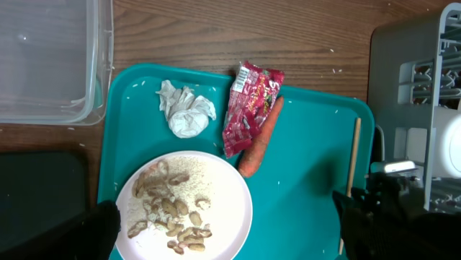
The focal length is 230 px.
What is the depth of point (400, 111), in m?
0.355
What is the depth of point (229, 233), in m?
0.346
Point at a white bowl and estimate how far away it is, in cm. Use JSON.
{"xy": [146, 246], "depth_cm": 31.8}
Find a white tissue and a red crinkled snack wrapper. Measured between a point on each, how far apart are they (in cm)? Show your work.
White tissue: at (188, 110), depth ≈ 29.8 cm
Red crinkled snack wrapper: at (256, 85), depth ≈ 31.7 cm
Gap across the image ≈ 9.6 cm
Depth gap = 31.7 - 29.8 = 1.9 cm
Total distance = sqrt(gap across the image^2 + depth gap^2) = sqrt(9.6^2 + 1.9^2) = 9.8 cm
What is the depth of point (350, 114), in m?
0.398
